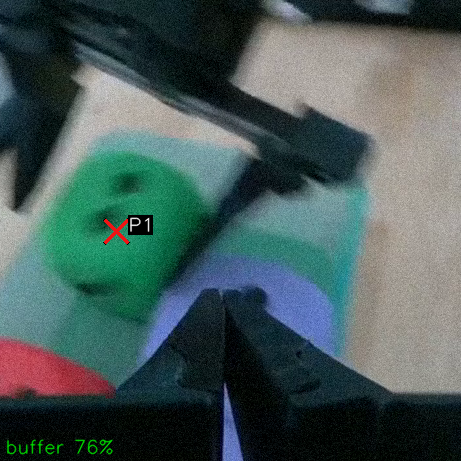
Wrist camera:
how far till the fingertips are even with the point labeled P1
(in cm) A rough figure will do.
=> 10
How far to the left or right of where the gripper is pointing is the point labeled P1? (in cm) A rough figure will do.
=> 4 to the left
